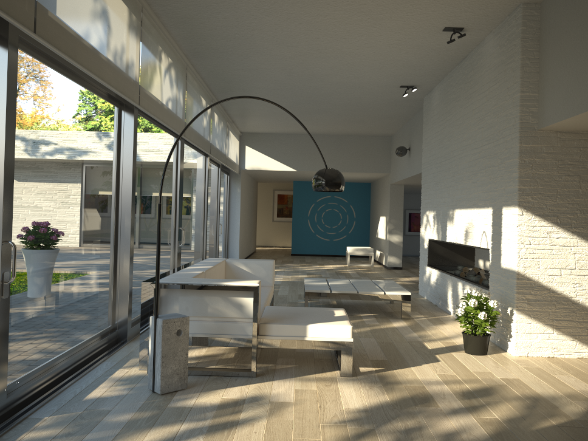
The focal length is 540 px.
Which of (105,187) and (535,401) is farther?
(105,187)

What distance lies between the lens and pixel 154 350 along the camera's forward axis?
11.3ft

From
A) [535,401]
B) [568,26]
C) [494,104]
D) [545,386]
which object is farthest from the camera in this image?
[494,104]

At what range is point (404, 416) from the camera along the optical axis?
3.16m

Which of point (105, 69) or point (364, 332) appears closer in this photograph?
point (105, 69)

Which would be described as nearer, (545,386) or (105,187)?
(545,386)

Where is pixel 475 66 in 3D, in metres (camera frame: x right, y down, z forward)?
(1.98, -1.68, 5.85)

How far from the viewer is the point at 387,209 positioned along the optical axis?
12.7 meters

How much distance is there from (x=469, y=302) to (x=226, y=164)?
6.63m

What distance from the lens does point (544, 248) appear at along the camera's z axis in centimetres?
464

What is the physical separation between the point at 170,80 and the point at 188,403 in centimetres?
375

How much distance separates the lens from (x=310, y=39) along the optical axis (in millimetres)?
5732

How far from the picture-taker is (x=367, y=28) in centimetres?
537

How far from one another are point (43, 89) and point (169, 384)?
2.01 meters

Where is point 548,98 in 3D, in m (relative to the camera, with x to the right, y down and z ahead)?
(2.10, -1.01, 4.43)

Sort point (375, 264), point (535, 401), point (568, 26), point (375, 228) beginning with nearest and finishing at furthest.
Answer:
point (535, 401)
point (568, 26)
point (375, 264)
point (375, 228)

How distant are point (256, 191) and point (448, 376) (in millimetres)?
13086

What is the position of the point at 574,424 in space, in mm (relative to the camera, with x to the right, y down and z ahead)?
(1607, 1169, 3107)

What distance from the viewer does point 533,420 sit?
10.4 ft

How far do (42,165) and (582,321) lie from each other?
4421mm

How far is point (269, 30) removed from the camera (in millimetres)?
5499

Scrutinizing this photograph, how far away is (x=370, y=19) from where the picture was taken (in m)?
5.11

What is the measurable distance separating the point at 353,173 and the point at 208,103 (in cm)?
520
